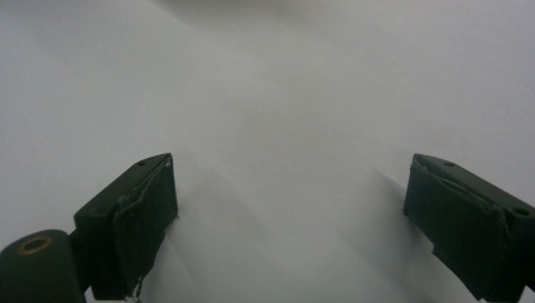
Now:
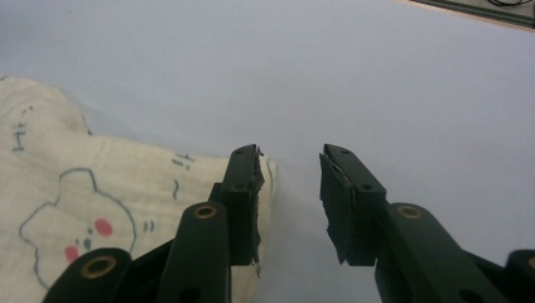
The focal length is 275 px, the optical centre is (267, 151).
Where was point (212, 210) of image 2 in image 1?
on the gripper
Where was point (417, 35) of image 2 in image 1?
out of view
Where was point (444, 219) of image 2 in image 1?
out of view
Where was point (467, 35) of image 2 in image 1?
out of view
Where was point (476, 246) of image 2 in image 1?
out of view
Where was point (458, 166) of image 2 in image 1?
out of view
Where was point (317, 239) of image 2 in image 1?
out of view
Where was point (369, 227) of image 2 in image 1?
on the gripper
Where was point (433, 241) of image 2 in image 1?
on the gripper
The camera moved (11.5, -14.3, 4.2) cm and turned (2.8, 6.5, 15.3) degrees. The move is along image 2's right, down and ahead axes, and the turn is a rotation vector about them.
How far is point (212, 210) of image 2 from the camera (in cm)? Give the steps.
Match in image 1: it moves with the camera, so can't triangulate
Estimated depth: about 7.1 cm
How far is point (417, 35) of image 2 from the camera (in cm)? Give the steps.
Match in image 1: out of view, so can't triangulate
Estimated depth: about 19.8 cm
